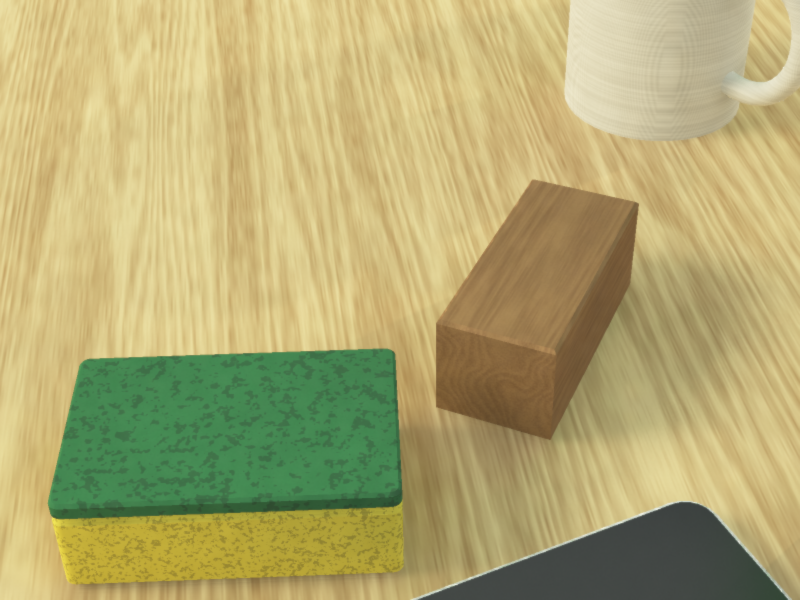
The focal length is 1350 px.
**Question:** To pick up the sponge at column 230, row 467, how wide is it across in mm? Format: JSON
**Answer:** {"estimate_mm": 98}

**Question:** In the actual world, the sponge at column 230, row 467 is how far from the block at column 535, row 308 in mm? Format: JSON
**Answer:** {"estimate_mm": 113}

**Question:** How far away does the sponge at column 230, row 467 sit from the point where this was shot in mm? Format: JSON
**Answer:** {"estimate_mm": 384}

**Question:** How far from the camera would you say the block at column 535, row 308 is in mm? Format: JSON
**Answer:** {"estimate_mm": 433}

